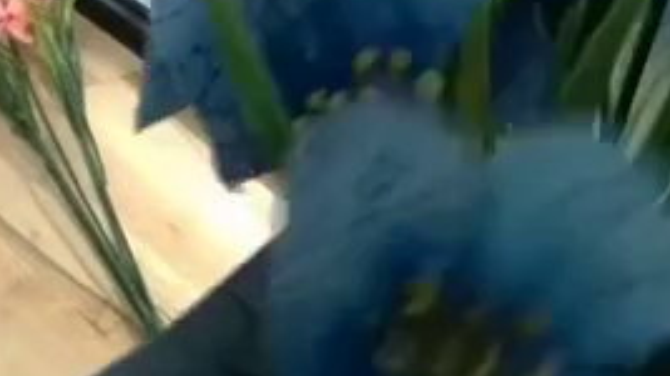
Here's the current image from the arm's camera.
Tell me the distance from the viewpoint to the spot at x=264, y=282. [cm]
About 7.6cm
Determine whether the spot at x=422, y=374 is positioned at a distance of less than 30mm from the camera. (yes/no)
No
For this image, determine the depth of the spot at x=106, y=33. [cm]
About 49.6cm
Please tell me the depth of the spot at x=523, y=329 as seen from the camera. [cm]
About 6.3cm
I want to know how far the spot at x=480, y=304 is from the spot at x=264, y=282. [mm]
About 21mm
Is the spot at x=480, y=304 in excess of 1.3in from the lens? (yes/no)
Yes
